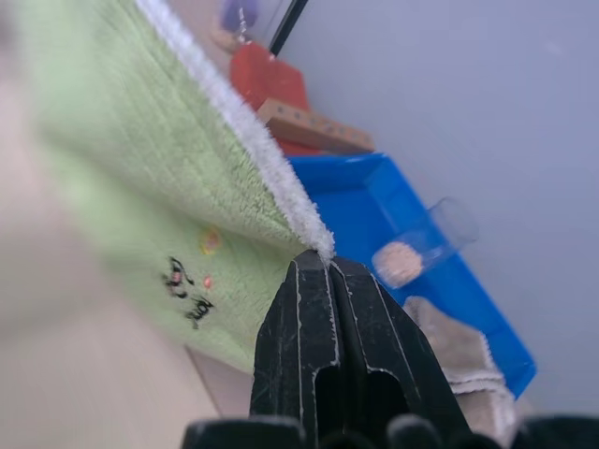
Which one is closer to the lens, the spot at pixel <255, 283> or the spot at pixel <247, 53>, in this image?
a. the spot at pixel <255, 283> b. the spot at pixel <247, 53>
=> a. the spot at pixel <255, 283>
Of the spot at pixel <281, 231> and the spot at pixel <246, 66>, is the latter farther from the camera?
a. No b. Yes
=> b. Yes
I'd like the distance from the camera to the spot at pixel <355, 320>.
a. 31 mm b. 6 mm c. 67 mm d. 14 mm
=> c. 67 mm
